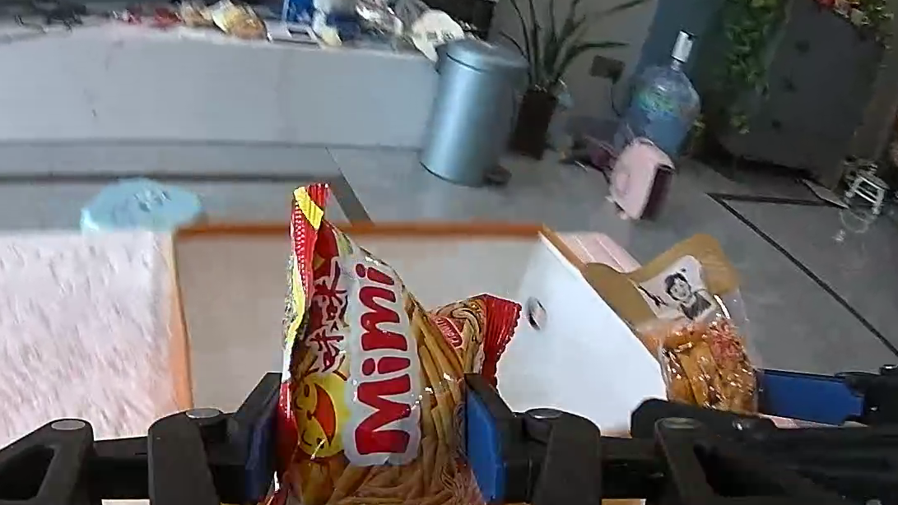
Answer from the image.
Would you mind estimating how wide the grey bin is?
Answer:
I'd say 0.24 m.
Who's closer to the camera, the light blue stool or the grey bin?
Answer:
The light blue stool, it seems.
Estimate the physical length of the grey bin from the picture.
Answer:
0.42 m.
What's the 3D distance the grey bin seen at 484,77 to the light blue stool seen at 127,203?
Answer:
Around 1.04 m, point to point.
